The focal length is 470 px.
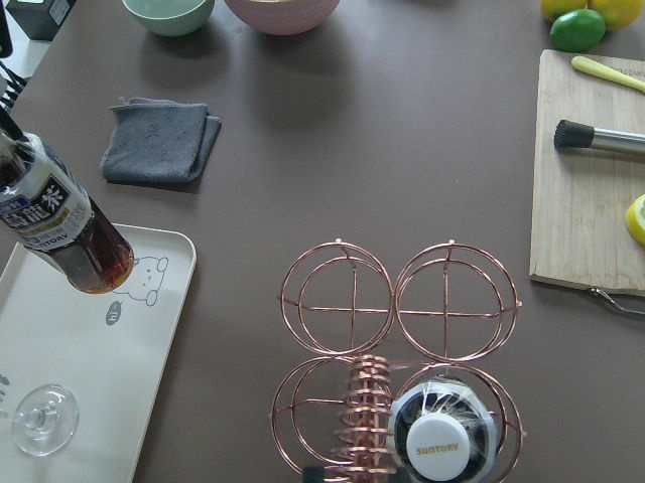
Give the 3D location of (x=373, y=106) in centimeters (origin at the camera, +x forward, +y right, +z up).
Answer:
(62.1, 6.7, 18.3)

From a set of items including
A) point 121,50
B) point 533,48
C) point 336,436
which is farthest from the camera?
point 121,50

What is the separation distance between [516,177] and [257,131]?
1.082ft

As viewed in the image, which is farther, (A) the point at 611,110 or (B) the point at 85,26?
(B) the point at 85,26

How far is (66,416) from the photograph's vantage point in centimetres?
48.0

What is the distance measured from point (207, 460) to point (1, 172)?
1.036 ft

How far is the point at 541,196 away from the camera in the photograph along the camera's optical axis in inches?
21.14

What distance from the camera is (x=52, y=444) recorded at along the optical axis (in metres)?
0.469

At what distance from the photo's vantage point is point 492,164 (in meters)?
0.574

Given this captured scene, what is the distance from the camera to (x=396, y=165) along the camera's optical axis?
582mm

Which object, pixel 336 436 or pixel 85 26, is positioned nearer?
pixel 336 436

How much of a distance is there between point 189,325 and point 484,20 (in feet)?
1.902

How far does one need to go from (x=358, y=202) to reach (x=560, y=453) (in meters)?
0.332

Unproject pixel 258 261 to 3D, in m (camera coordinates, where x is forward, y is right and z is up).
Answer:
(0.540, -0.074, -0.019)

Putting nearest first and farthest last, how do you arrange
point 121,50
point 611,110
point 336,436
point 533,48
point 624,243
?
point 336,436 < point 624,243 < point 611,110 < point 533,48 < point 121,50

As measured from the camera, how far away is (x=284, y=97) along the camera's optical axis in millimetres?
636

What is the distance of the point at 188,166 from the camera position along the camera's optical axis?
1.895 ft

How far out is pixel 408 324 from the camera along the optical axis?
1.641 ft

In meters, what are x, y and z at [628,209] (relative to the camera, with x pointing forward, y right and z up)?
(0.523, 0.342, 0.039)

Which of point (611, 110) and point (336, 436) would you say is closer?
point (336, 436)

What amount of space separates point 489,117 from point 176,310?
1.484ft

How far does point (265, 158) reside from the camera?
59.8 centimetres

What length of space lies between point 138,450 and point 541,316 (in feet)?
1.415
